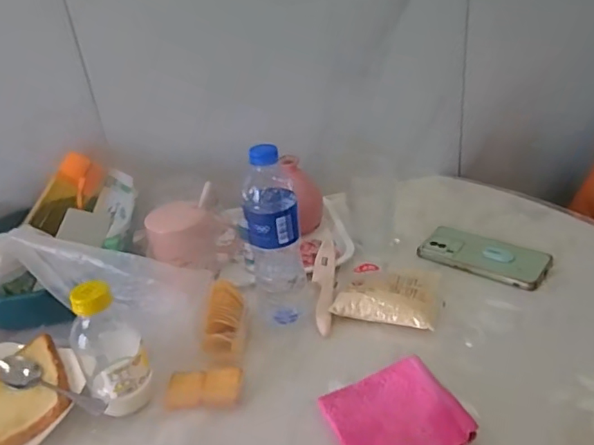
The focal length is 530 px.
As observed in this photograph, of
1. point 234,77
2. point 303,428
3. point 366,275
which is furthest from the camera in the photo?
point 234,77

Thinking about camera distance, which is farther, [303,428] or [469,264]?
[469,264]

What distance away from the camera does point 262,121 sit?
0.862 meters

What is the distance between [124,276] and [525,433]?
0.436m

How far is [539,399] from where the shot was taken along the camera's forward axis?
51.9 cm

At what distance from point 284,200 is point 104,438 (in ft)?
0.998

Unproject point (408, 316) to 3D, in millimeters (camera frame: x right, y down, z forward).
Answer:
(129, 109, 615)

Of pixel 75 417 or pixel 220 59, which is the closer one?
pixel 75 417

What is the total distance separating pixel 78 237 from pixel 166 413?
32.5 centimetres

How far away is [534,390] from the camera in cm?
52.9

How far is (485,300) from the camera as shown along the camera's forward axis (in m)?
0.654

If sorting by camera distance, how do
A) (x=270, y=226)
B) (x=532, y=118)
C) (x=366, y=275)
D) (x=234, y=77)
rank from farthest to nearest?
(x=532, y=118), (x=234, y=77), (x=366, y=275), (x=270, y=226)

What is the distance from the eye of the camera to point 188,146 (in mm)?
852

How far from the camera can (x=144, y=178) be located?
0.849m

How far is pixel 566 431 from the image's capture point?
0.483 meters

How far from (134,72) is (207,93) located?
4.39 inches

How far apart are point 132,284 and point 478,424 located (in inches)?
15.25

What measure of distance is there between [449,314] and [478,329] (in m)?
0.036

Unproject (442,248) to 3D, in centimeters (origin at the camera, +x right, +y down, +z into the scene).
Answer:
(20.1, 3.6, 73.5)

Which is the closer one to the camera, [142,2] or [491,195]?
[142,2]

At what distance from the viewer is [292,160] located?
77.2cm

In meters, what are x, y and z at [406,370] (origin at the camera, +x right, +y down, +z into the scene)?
(0.113, 0.153, 0.547)

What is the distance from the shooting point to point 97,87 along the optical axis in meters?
0.784
